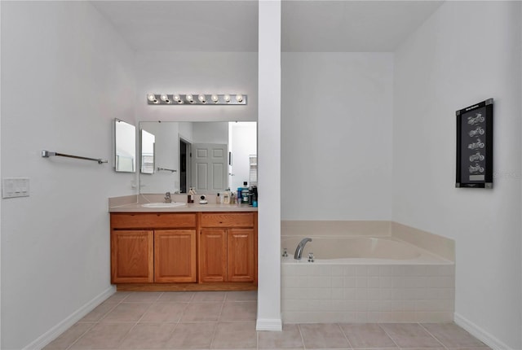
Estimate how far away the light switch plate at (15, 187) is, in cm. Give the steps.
Edge pixels: (1, 188), (30, 188)
Physical size ≈ 16.2 cm
Apparent size = 30 - 1 = 29 px
Focal length ≈ 280 px
Distance from the camera = focal length * physical size / apparent size = 280 * 16.2 / 29 = 156.4 cm
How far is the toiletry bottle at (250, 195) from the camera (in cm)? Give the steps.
Edge pixels: (251, 186), (251, 206)
Physical size ≈ 21.5 cm
Apparent size = 206 - 186 = 20 px
Distance from the camera = focal length * physical size / apparent size = 280 * 21.5 / 20 = 301.0 cm
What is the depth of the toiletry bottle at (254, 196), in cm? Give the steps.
Edge pixels: (255, 185), (254, 207)
Physical size ≈ 22.6 cm
Apparent size = sqrt((255 - 254)^2 + (207 - 185)^2) = 22 px
Distance from the camera = focal length * physical size / apparent size = 280 * 22.6 / 22 = 287.6 cm
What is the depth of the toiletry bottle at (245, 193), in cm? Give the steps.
Edge pixels: (245, 181), (244, 203)
Physical size ≈ 24.6 cm
Apparent size = sqrt((245 - 244)^2 + (203 - 181)^2) = 22 px
Distance from the camera = focal length * physical size / apparent size = 280 * 24.6 / 22 = 313.1 cm
